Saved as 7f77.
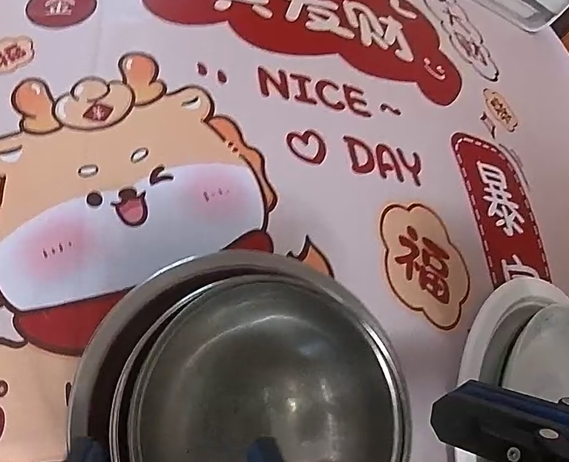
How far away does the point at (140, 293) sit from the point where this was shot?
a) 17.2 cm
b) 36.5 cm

a

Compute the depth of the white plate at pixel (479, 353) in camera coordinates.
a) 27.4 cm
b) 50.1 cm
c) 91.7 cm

a

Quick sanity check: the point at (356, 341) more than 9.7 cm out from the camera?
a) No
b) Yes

b

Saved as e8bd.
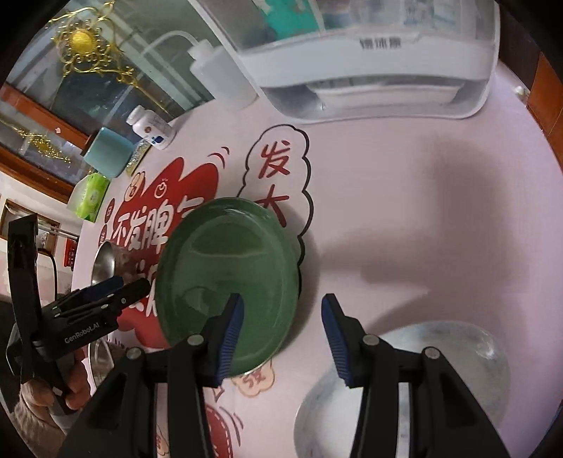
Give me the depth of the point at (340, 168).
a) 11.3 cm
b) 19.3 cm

b

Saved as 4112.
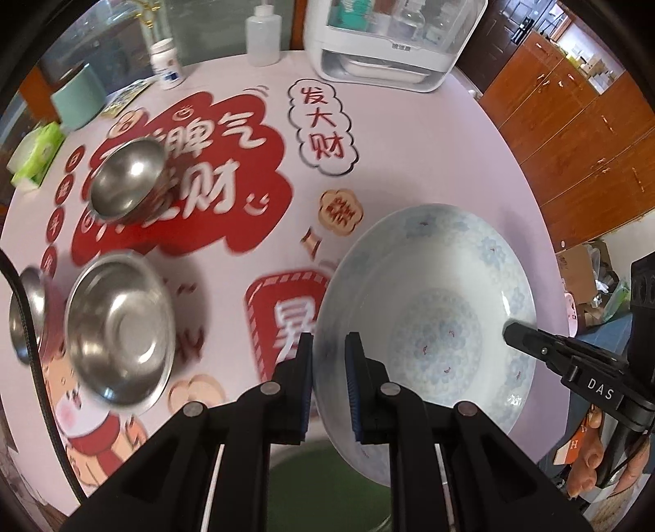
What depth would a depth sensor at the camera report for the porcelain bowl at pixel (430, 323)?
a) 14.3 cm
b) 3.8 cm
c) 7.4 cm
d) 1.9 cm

a

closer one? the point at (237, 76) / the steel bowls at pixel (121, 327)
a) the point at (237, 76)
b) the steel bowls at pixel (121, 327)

b

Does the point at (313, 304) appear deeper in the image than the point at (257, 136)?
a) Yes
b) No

b

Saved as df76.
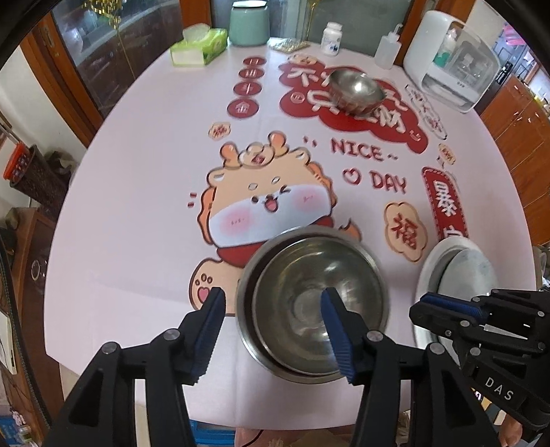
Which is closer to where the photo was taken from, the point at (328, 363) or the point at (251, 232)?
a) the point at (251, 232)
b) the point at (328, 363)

b

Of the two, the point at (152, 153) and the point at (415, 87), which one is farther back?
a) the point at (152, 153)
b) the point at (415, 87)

b

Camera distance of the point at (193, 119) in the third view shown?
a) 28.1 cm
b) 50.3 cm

a

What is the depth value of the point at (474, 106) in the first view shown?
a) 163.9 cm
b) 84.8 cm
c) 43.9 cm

c

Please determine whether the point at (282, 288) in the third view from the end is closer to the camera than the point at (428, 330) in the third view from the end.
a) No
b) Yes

a

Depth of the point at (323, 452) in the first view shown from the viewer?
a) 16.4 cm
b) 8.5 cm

a

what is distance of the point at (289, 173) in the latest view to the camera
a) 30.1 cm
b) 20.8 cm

a

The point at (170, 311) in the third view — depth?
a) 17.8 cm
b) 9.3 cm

a

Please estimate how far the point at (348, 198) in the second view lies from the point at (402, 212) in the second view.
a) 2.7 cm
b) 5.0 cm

b

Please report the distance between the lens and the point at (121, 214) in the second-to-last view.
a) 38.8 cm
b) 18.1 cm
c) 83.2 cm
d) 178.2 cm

b

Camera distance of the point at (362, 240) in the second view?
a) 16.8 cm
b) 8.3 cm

a

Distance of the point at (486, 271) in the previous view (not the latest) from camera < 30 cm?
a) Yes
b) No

a

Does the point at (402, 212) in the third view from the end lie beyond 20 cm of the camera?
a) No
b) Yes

a

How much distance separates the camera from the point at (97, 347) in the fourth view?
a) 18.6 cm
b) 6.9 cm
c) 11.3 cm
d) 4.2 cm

a

